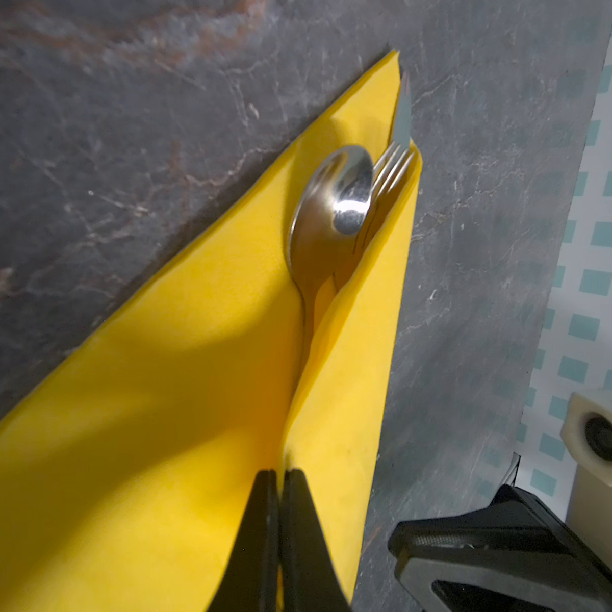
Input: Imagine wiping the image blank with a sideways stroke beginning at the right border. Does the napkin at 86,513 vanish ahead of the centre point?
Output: No.
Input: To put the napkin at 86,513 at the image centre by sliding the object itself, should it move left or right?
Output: Right.
